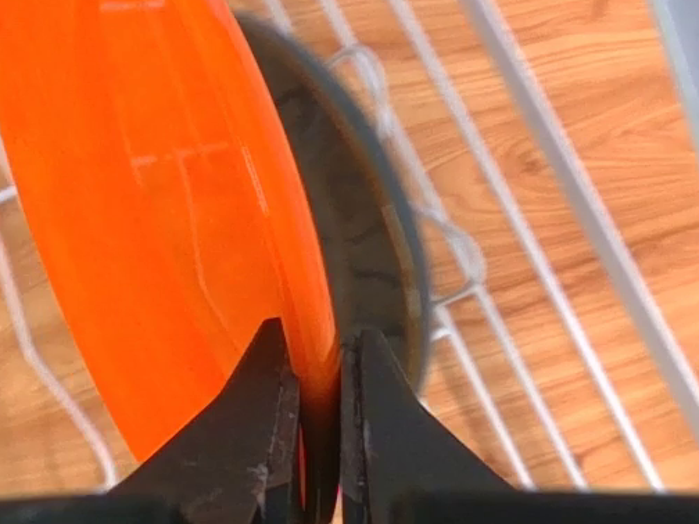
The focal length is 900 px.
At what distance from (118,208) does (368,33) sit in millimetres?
196

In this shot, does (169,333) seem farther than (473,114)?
No

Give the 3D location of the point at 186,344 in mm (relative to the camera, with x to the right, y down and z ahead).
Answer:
(-34, 17, 187)

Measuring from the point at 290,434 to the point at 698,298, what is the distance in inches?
12.85

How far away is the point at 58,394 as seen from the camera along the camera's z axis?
0.302 m

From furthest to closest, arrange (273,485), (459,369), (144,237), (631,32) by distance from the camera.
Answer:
(631,32) > (459,369) > (144,237) > (273,485)

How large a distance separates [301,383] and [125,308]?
94 millimetres

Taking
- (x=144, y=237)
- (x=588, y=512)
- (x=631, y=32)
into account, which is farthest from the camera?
(x=631, y=32)

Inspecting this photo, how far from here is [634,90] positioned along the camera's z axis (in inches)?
15.54

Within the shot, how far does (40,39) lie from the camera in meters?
0.185

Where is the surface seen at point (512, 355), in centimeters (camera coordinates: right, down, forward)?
(6.4, 3.7, 35.4)

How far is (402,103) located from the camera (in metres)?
0.360

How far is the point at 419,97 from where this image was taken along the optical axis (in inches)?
14.29

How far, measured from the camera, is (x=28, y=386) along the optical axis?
0.301 meters

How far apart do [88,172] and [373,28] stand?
7.68 inches

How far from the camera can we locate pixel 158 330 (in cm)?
19.3

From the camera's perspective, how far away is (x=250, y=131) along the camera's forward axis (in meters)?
0.108

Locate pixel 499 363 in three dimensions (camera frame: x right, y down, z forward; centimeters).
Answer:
(5.9, 4.0, 35.3)

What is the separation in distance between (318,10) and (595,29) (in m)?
0.127

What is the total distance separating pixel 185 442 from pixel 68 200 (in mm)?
121

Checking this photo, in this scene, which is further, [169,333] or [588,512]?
[169,333]

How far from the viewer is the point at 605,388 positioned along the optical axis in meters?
0.361

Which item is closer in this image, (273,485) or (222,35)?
(273,485)
